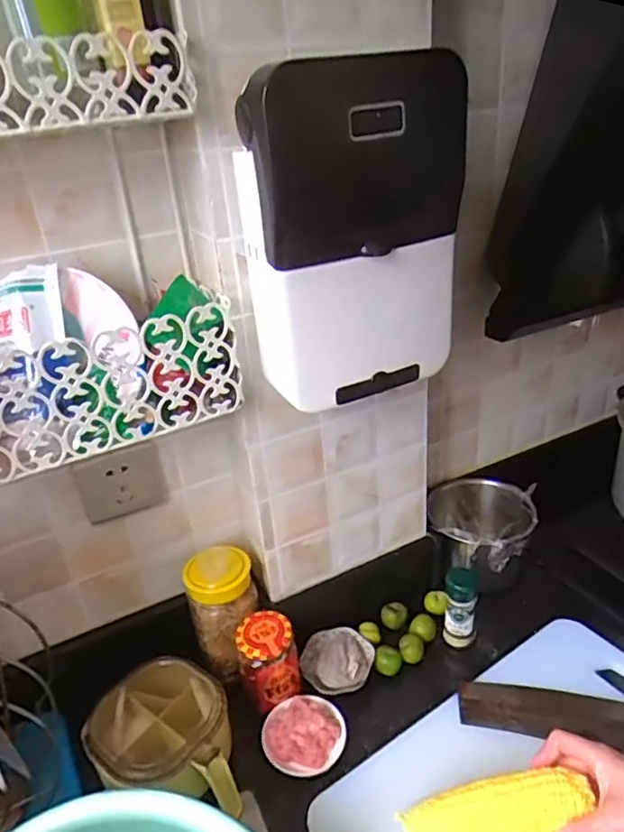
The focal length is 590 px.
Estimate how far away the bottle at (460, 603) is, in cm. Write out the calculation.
Edge pixels: (462, 567), (458, 649)
Actual size ~ 10.8 cm
Size in pixels = sqrt((462 - 458)**2 + (649 - 567)**2) = 82 px
Depth = focal length * actual size / size in pixels = 590 * 10.8 / 82 = 77.7 cm
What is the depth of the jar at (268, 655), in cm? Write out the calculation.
Edge pixels: (259, 610), (276, 706)
Actual size ~ 11.8 cm
Size in pixels = sqrt((276 - 259)**2 + (706 - 610)**2) = 97 px
Depth = focal length * actual size / size in pixels = 590 * 11.8 / 97 = 71.8 cm
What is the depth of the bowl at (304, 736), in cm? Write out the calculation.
Edge pixels: (261, 736), (347, 736)
Actual size ~ 9.9 cm
Size in pixels = 347 - 261 = 86 px
Depth = focal length * actual size / size in pixels = 590 * 9.9 / 86 = 67.9 cm
